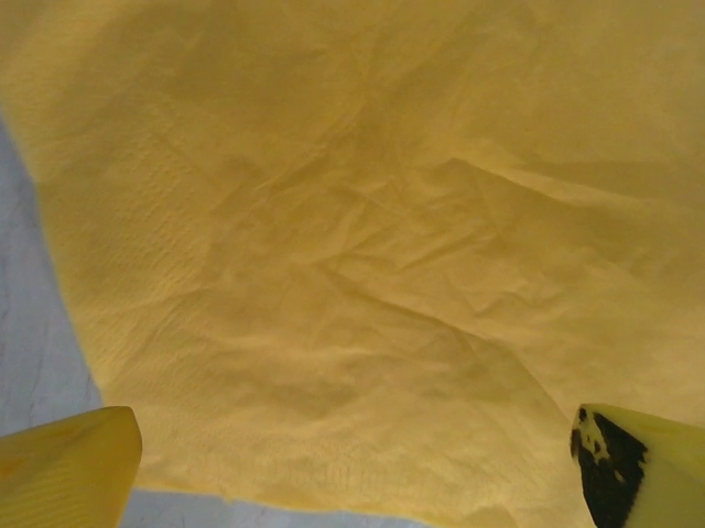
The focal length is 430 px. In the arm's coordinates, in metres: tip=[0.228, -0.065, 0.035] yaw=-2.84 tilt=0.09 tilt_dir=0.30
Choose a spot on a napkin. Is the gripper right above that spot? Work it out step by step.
Napkin: at (353, 243)
Spot straight below the gripper: (361, 363)
Gap right in the picture ≈ -0.002 m
Gap up in the picture ≈ 0.034 m
Picture right, in the arm's axes = (cos(yaw), sin(yaw)) = (cos(-2.84), sin(-2.84)) = (-0.955, -0.297)
Picture up, in the arm's axes = (-sin(yaw), cos(yaw)) = (0.297, -0.955)
Move = gap right × picture right + gap up × picture up = -0.002 × (-0.955, -0.297) + 0.034 × (0.297, -0.955) = (0.012, -0.032) m
New position = tip + move = (0.228, -0.065) + (0.012, -0.032) = (0.240, -0.097) m
Length of the move = √(0.012² + (-0.032)²) = 0.034 m
Lined up (within 0.02 m)? 0.034 ≥ 0.02, so no
